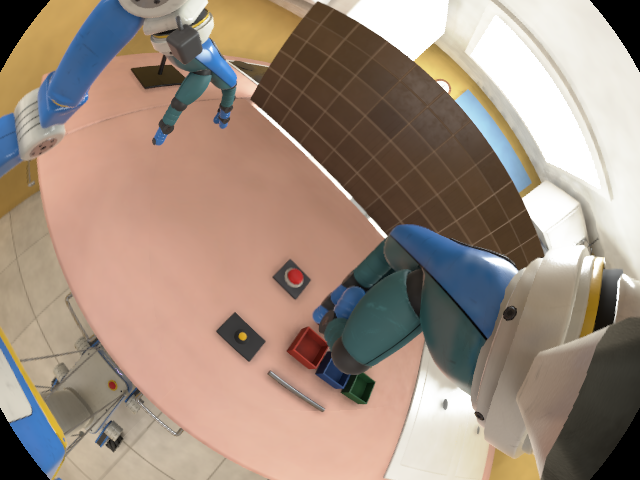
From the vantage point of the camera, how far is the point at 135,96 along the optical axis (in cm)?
47.6

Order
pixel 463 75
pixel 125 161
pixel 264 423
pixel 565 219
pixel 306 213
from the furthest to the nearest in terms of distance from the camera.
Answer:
pixel 463 75, pixel 565 219, pixel 306 213, pixel 125 161, pixel 264 423

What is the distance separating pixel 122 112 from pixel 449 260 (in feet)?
2.952

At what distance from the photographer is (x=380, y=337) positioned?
79mm

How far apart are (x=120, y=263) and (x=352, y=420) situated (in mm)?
633

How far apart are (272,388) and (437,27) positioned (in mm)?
2821

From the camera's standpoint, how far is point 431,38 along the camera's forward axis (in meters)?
1.370

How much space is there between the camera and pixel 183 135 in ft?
1.794

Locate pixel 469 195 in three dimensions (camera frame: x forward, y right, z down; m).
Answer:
(0.699, 0.583, -0.174)

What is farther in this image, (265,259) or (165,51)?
(265,259)

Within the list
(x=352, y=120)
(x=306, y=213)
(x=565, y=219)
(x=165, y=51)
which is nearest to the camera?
(x=165, y=51)

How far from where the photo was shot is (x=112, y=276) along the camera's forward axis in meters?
0.277

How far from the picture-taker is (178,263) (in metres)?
0.384

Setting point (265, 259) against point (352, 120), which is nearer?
point (265, 259)

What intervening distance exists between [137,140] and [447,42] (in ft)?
12.345

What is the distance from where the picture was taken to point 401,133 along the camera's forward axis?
71.4cm

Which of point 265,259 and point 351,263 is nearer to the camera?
point 265,259

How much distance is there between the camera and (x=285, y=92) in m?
0.816

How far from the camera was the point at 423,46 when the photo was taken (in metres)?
1.482

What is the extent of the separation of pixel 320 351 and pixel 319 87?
3.071ft

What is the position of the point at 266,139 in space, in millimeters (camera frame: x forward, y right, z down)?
(796, -216, -405)

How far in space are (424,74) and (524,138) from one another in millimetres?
3356

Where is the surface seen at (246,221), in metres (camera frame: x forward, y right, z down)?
(0.546, -0.192, -0.048)
